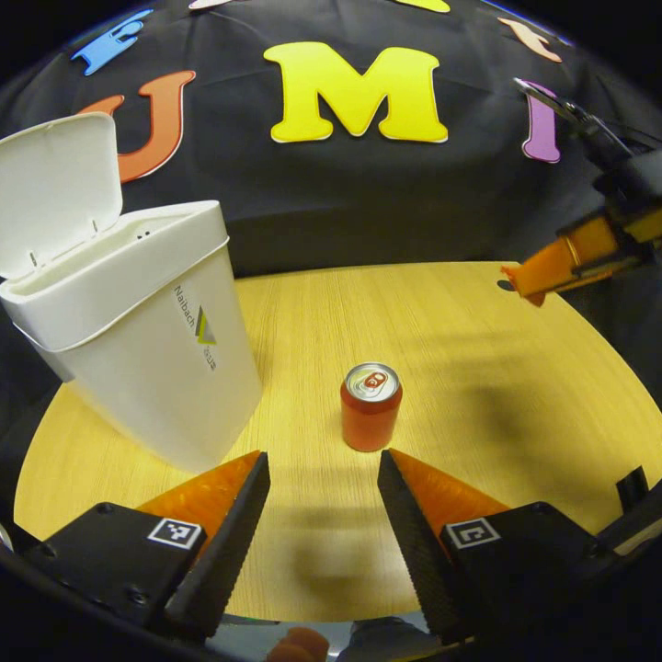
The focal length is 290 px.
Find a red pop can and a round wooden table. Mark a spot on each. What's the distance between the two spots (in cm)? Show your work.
Red pop can: pixel (370, 405), depth ≈ 25.6 cm
Round wooden table: pixel (480, 368), depth ≈ 40.9 cm
Difference across the image ≈ 19.4 cm
Depth difference = 40.9 − 25.6 = 15.3 cm
Straight-line distance = √(difference across the image² + depth difference²) = √(19.4² + 15.3²) = 24.7 cm
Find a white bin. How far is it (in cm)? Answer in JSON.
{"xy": [149, 340], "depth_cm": 18.7}
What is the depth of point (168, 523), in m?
0.063
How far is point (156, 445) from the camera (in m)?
0.230
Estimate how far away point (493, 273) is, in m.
0.636
